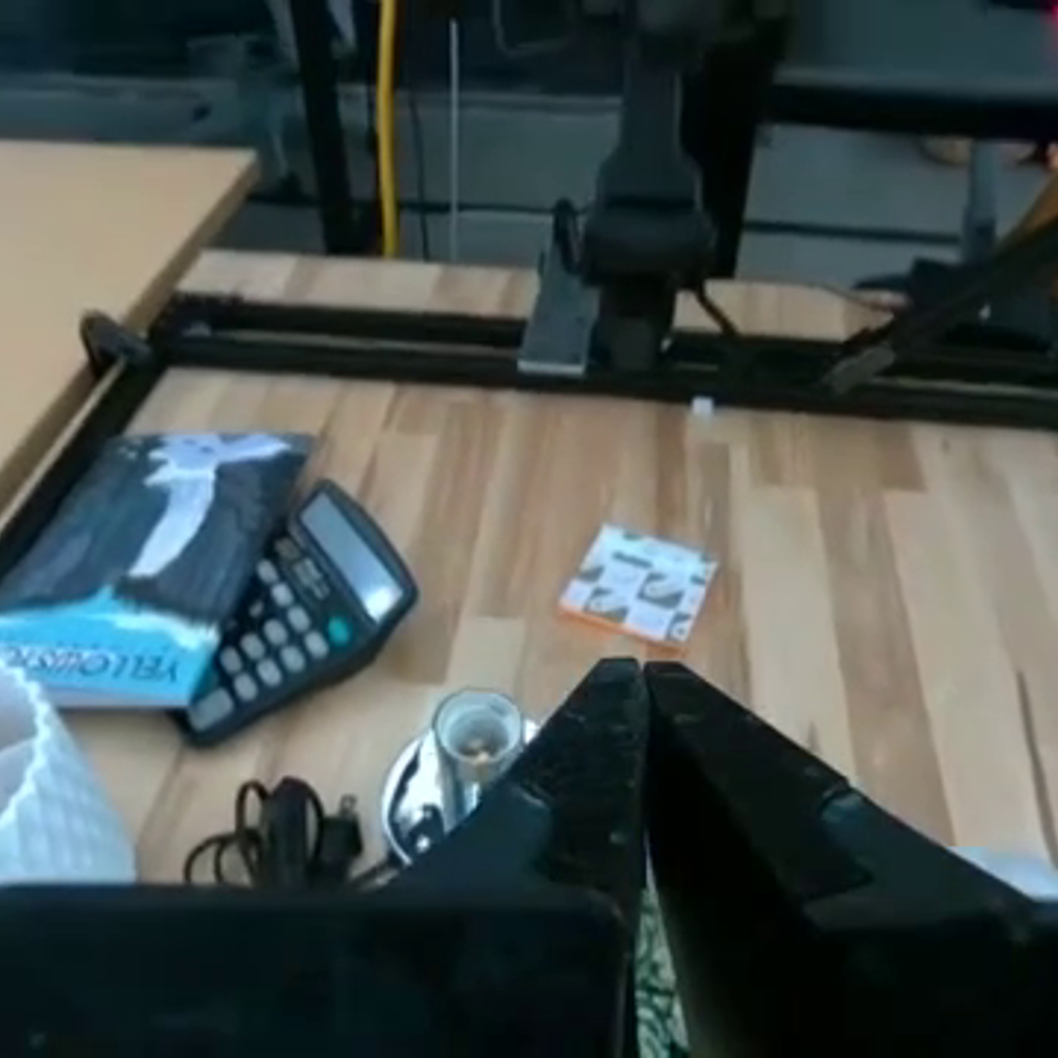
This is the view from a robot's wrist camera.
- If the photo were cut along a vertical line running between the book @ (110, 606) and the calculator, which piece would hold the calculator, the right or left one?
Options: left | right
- right
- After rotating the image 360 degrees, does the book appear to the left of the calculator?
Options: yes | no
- yes
